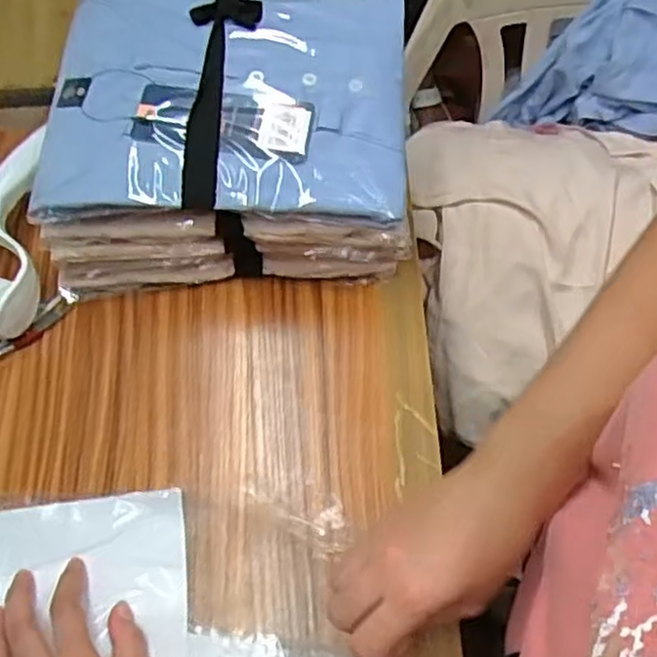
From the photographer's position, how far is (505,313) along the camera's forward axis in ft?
2.510

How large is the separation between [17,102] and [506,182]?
488 mm

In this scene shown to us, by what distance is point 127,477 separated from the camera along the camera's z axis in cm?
49.7

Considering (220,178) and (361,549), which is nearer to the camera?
(361,549)

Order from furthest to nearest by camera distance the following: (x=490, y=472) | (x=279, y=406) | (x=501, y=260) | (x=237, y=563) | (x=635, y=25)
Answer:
(x=635, y=25) > (x=501, y=260) > (x=279, y=406) > (x=237, y=563) > (x=490, y=472)

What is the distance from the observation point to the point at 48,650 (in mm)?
428

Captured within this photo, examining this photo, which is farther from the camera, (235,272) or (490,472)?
(235,272)

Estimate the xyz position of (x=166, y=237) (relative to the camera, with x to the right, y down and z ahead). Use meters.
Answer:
(-0.114, -0.064, 0.516)

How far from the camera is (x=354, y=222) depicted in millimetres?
490

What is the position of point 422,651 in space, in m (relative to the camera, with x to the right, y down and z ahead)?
(0.055, 0.189, 0.428)

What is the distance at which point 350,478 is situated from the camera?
497 millimetres

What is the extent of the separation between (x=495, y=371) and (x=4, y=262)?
48.2 centimetres

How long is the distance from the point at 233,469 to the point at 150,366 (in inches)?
3.92

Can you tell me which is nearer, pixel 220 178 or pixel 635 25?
pixel 220 178

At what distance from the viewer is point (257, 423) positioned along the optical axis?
51.5 centimetres

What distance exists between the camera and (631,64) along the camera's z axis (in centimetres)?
88.1

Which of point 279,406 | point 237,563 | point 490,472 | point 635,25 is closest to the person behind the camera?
point 490,472

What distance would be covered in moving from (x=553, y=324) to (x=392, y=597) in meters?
0.472

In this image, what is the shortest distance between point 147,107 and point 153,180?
60mm

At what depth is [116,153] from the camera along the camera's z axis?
492mm

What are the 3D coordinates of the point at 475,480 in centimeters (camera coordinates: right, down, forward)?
(7.7, 7.9, 37.8)

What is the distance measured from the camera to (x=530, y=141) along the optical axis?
2.809ft

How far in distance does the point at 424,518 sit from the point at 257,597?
0.464 feet
